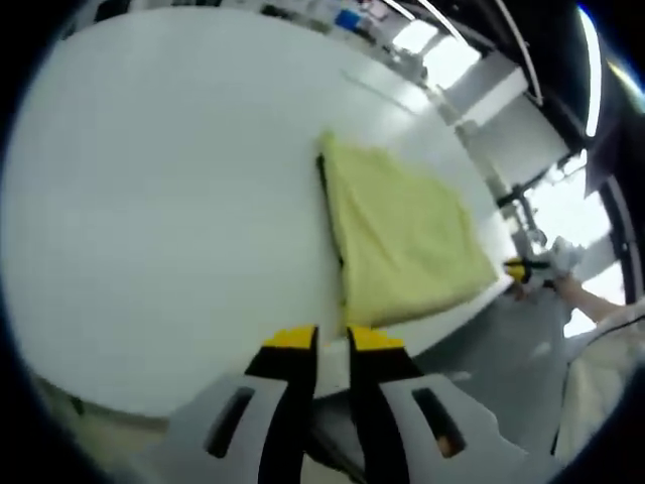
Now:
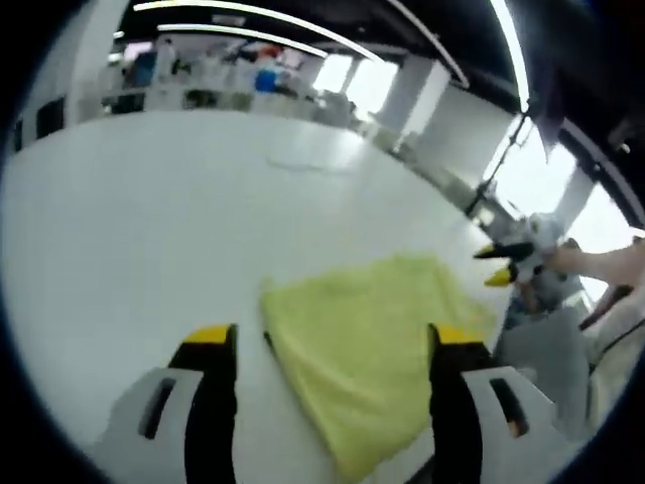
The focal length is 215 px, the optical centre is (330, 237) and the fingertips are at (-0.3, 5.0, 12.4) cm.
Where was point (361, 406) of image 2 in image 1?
[381, 248]
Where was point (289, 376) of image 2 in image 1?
[329, 191]
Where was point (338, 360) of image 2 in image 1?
[370, 205]
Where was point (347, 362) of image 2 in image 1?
[378, 210]
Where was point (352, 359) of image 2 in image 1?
[383, 211]
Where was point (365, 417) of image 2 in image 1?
[382, 262]
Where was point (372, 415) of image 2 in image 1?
[388, 265]
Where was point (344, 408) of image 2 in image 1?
[367, 241]
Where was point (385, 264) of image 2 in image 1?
[424, 177]
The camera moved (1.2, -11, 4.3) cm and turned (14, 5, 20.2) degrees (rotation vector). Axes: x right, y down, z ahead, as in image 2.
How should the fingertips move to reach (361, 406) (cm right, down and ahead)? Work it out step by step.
Same point in image 1: (381, 248)
Lens distortion: too large to triangulate
Estimated depth ≈ 15.1 cm
Right of the camera ≈ 2.8 cm
Down from the camera ≈ 15.7 cm
Offset = (right, down, depth) - fingertips = (2.8, 15.7, 15.1) - (-0.3, 5.0, 12.4) = (3.1, 10.7, 2.7) cm
Between the fingers? no
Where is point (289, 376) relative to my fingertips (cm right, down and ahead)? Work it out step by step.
Same point in image 1: (329, 191)
Lens distortion: too large to triangulate
Estimated depth ≈ 15.9 cm
Right of the camera ≈ -3.7 cm
Down from the camera ≈ 12.4 cm
Offset = (right, down, depth) - fingertips = (-3.7, 12.4, 15.9) - (-0.3, 5.0, 12.4) = (-3.4, 7.4, 3.5) cm
Between the fingers? no
